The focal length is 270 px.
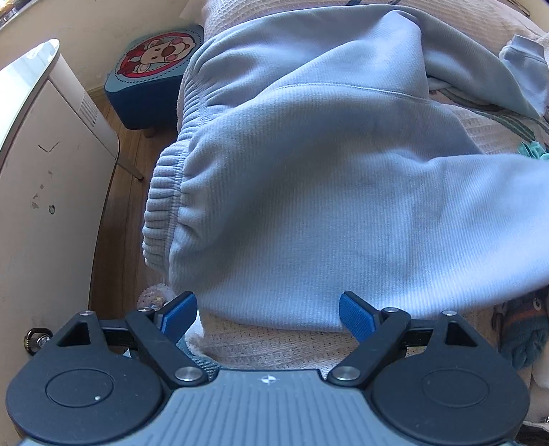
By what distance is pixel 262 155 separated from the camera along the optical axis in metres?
0.16

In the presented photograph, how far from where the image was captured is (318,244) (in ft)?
0.56

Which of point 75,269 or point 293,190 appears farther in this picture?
point 75,269

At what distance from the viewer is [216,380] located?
0.06m

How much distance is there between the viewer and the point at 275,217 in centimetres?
17.9

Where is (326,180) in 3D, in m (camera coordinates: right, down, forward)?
(0.035, -0.029, 0.177)

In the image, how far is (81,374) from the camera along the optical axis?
47 mm

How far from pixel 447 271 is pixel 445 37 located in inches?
10.21

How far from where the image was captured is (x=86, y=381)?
0.04 meters

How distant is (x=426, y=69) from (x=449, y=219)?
17.2cm

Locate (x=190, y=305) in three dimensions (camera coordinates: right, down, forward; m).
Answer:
(-0.040, 0.039, 0.121)

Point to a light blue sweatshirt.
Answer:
[311,180]

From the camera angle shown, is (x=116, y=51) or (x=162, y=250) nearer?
(x=162, y=250)

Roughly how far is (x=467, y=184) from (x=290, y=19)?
222 mm

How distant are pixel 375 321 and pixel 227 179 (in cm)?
11.4

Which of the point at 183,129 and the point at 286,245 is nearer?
the point at 286,245

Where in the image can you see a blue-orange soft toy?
(523,330)

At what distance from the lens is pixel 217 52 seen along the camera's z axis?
21.0 centimetres

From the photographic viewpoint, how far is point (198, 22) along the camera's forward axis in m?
0.51

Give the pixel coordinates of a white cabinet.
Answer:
(32, 172)

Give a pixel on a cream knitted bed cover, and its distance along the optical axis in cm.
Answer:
(261, 346), 16.9 cm

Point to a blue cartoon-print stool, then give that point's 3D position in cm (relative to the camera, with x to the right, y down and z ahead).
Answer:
[150,76], at (-26.7, -32.4, 48.1)
